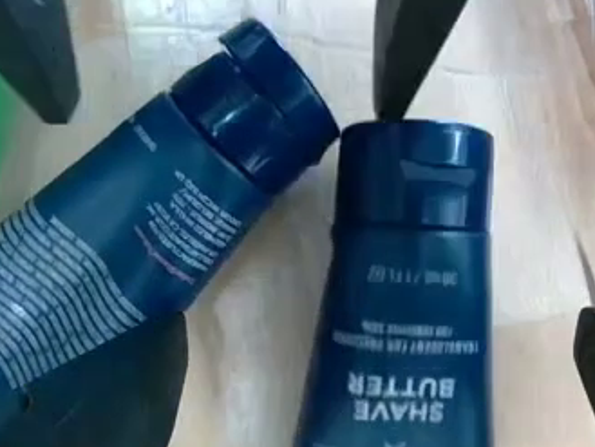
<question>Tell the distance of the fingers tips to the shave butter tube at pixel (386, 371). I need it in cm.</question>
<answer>1.0 cm</answer>
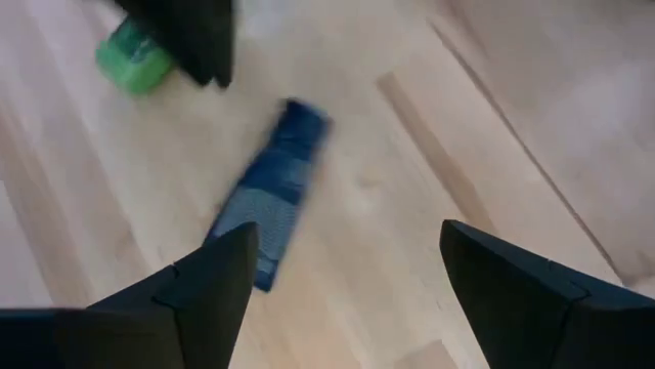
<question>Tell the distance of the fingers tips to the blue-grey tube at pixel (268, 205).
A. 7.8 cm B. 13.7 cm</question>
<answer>A</answer>
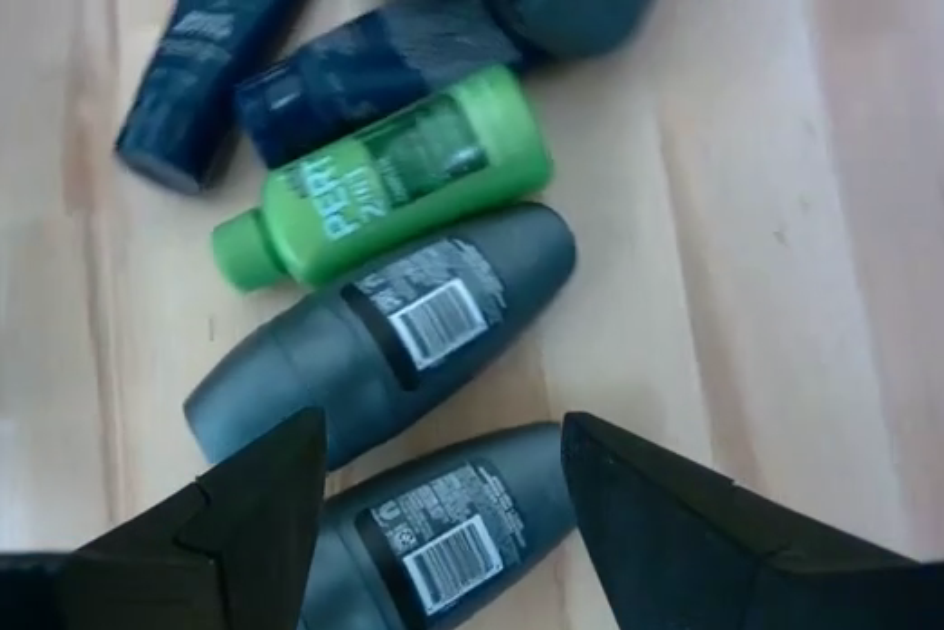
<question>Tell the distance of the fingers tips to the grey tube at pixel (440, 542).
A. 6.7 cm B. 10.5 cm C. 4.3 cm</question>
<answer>C</answer>
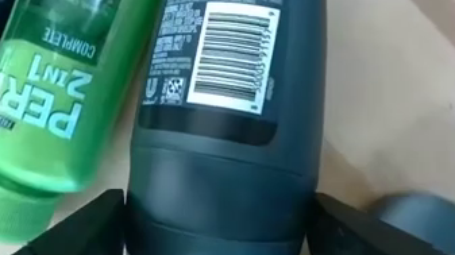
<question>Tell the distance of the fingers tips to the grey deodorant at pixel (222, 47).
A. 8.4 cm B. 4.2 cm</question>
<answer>B</answer>
